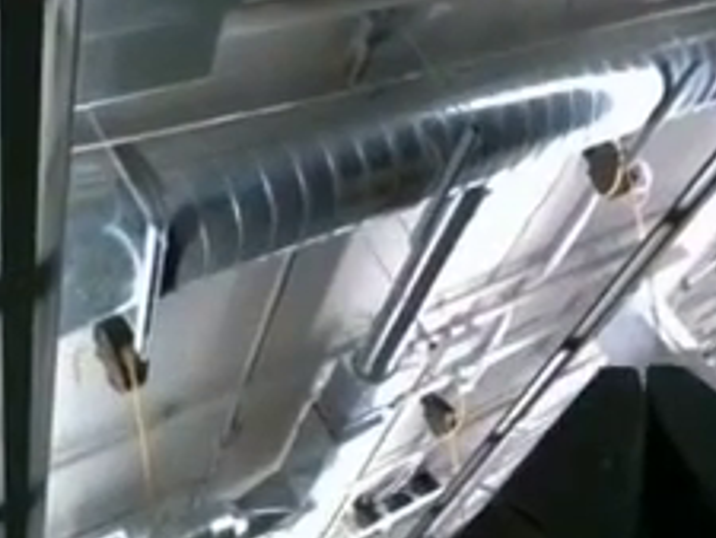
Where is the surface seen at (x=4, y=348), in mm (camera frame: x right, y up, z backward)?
(-767, -175, -2467)

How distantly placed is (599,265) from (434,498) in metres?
1.66

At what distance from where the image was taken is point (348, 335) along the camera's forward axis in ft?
18.33

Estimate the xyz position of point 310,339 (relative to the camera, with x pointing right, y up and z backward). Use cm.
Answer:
(-21.7, -35.1, -535.3)

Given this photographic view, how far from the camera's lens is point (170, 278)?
335.7cm

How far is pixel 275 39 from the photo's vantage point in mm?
3411

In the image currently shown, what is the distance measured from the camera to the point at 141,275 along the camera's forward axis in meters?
3.27

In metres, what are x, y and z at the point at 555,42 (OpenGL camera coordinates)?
(0.785, 0.897, -4.008)

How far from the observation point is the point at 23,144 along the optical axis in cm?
189.3

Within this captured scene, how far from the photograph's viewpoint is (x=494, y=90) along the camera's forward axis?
3.79 metres

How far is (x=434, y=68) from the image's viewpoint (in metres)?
3.83

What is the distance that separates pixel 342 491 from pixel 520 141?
2826 mm

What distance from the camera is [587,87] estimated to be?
12.992 feet

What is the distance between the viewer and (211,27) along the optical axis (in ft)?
7.66

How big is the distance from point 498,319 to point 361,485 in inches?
48.44

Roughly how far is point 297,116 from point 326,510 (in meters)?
3.08
